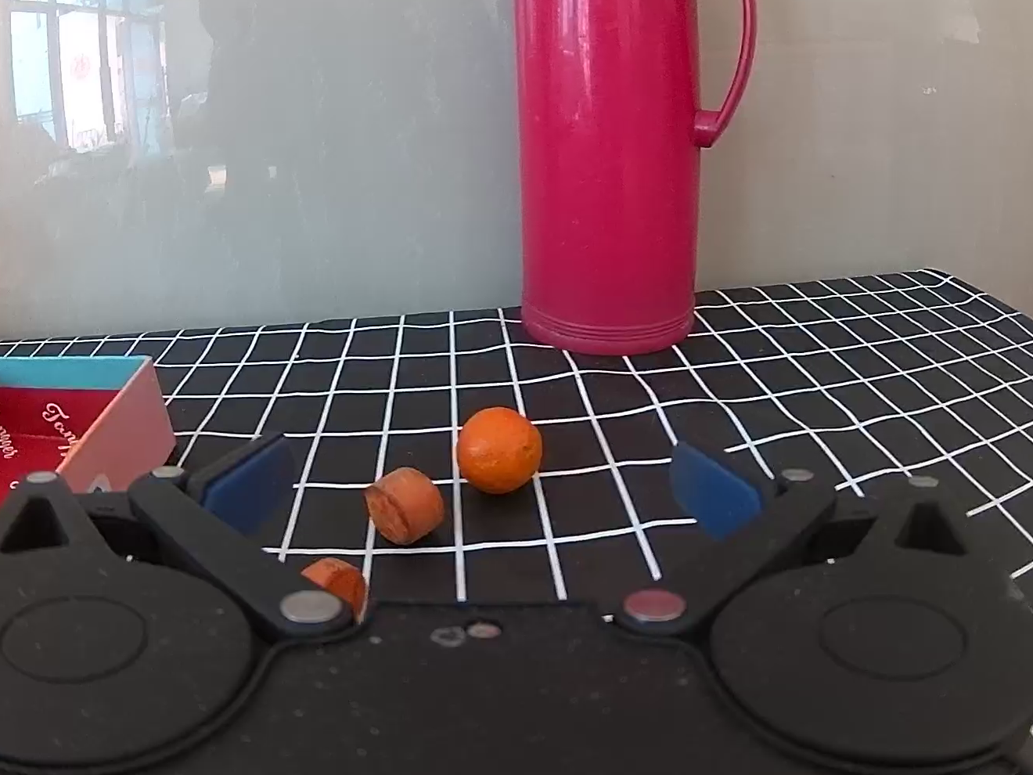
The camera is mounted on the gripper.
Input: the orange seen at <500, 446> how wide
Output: ~1.5 in
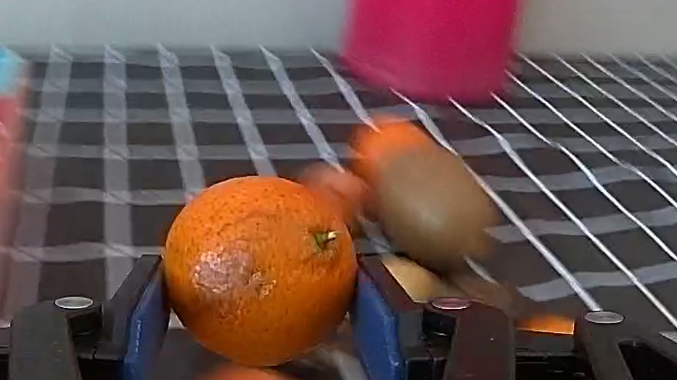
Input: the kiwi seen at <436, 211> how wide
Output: ~1.8 in
